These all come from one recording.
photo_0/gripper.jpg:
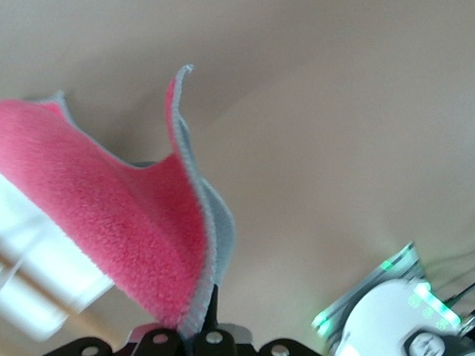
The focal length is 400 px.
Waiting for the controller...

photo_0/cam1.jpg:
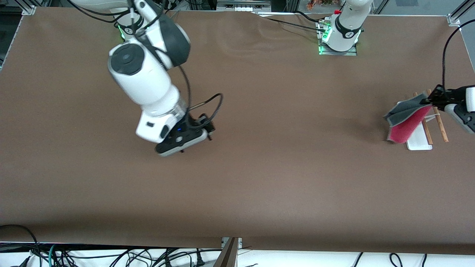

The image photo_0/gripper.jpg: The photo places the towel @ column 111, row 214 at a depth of 17cm.
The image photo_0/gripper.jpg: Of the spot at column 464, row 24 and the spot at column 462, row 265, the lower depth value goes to the spot at column 464, row 24.
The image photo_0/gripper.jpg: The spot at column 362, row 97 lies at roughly 50cm from the camera.
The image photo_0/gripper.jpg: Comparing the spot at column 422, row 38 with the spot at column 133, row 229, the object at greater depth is the spot at column 422, row 38.
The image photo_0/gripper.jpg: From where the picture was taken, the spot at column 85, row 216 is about 17cm away.
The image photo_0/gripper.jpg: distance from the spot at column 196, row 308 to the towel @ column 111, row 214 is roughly 6cm
